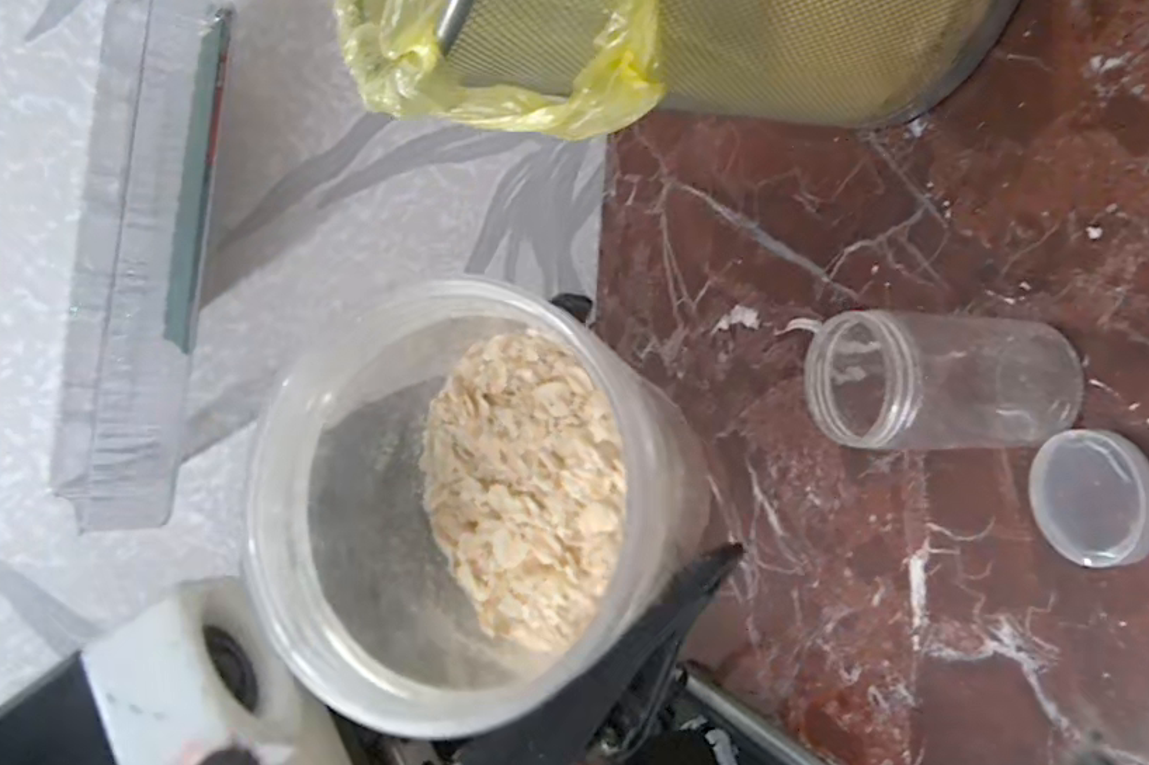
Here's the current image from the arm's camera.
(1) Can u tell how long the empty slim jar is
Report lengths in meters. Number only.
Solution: 0.128
